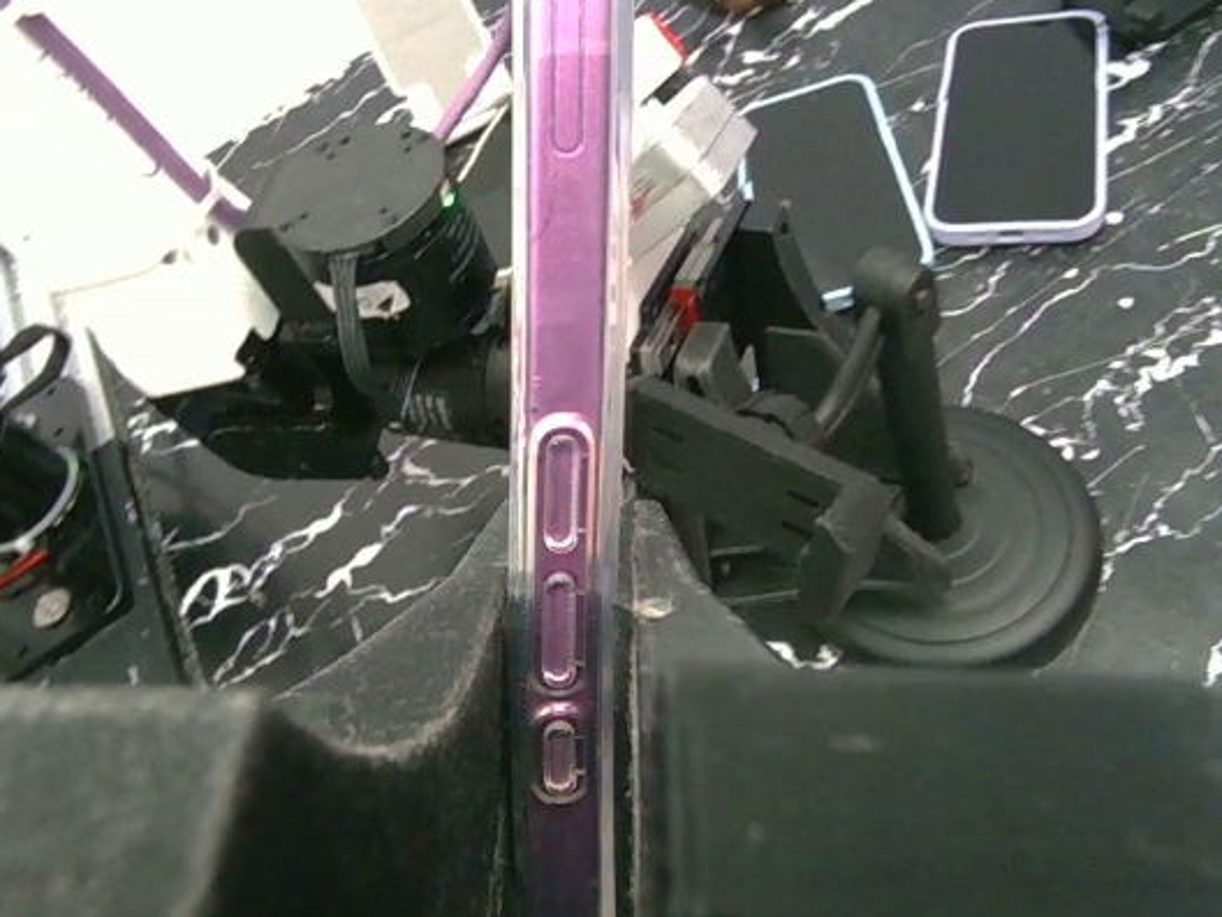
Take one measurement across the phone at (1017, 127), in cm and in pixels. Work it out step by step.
Physical span ≈ 7.5 cm
Edge pixels: (936, 127), (1105, 127)
Span in the image = 1105 − 936 = 169 px
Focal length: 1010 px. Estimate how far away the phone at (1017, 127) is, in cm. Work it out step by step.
Distance = focal length × physical span / span in the image = 1010 × 7.5 / 169 = 44.8 cm
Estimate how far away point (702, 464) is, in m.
0.275
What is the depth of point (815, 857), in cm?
3.1
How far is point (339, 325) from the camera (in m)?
0.304
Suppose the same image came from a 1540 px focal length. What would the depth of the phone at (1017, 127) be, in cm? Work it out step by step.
Distance = focal length × physical span / span in the image = 1540 × 7.5 / 169 = 68.3 cm
